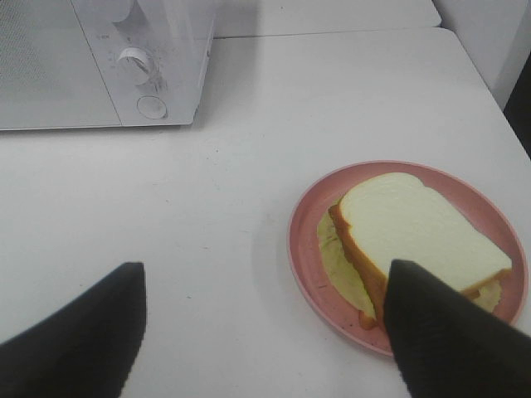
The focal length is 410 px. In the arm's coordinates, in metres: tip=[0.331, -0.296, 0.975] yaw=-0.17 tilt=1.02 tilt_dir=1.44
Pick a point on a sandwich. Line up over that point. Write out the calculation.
Sandwich: pixel (414, 224)
Going straight down, the gripper lands: below the image
Gap right in the image ≈ 0.123 m
Gap up in the image ≈ 0.142 m
Image right, in the arm's axes = (cos(yaw), sin(yaw)) = (cos(-0.17), sin(-0.17)) = (0.986, -0.169)
Image up, in the arm's axes = (-sin(yaw), cos(yaw)) = (0.169, 0.986)
Move = gap right × image right + gap up × image up = 0.123 × (0.986, -0.169) + 0.142 × (0.169, 0.986) = (0.145, 0.119) m
Goal = tip + move = (0.331, -0.296) + (0.145, 0.119) = (0.476, -0.177) m
Distance to move = √(0.145² + 0.119²) = 0.188 m
Lined up to begin with (within 0.02 m)? 0.188 ≥ 0.02, so no
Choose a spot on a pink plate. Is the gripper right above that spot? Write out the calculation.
Pink plate: pixel (304, 249)
Going straight down, the gripper lands: below the image
Gap right in the image ≈ 0.030 m
Gap up in the image ≈ 0.141 m
Image right, in the arm's axes = (cos(yaw), sin(yaw)) = (cos(-0.17), sin(-0.17)) = (0.986, -0.169)
Image up, in the arm's axes = (-sin(yaw), cos(yaw)) = (0.169, 0.986)
Move = gap right × image right + gap up × image up = 0.030 × (0.986, -0.169) + 0.141 × (0.169, 0.986) = (0.053, 0.134) m
Goal = tip + move = (0.331, -0.296) + (0.053, 0.134) = (0.384, -0.162) m
Distance to move = √(0.053² + 0.134²) = 0.144 m
Lined up (within 0.02 m)? 0.144 ≥ 0.02, so no
